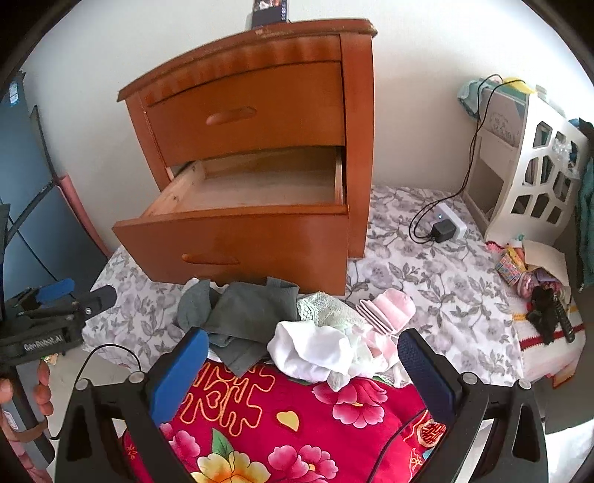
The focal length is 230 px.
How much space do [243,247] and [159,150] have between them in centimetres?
32.9

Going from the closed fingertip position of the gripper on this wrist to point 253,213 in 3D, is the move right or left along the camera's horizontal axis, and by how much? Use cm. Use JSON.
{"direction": "left", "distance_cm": 5.2}

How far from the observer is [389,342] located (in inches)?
12.29

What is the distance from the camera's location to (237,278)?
32.9 cm

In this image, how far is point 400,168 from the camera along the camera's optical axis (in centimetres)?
67.9

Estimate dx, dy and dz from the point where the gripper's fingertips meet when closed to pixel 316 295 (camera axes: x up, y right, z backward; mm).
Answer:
(-8, 19, -171)

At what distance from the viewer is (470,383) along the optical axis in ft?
0.19

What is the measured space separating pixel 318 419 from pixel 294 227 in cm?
21.3

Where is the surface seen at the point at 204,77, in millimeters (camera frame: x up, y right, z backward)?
(307, -160, -260)

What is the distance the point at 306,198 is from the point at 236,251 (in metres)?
0.19

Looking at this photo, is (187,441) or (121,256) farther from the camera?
(121,256)

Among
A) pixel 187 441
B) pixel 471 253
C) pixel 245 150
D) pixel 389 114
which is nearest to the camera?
pixel 187 441

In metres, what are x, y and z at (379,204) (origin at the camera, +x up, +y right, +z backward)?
(0.175, 0.239, -0.651)

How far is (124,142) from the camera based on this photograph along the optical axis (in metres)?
0.71

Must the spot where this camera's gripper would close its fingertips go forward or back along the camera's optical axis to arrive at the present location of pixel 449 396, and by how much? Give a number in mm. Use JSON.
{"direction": "back", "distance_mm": 72}

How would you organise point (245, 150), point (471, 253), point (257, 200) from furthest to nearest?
point (471, 253) → point (257, 200) → point (245, 150)

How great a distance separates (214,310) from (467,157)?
2.840 feet

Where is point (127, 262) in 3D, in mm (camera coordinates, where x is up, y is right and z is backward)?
(-3, -595, -620)

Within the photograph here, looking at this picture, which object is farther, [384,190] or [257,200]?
[384,190]

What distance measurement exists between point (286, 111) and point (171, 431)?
46.6cm

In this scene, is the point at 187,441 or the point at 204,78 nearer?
the point at 187,441

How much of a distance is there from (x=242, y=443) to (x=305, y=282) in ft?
0.72

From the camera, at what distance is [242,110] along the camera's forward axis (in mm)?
310

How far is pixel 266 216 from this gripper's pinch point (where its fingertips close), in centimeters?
14.1

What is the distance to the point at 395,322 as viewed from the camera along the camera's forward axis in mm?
375

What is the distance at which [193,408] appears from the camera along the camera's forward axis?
19.8 cm

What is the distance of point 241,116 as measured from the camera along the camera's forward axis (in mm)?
318
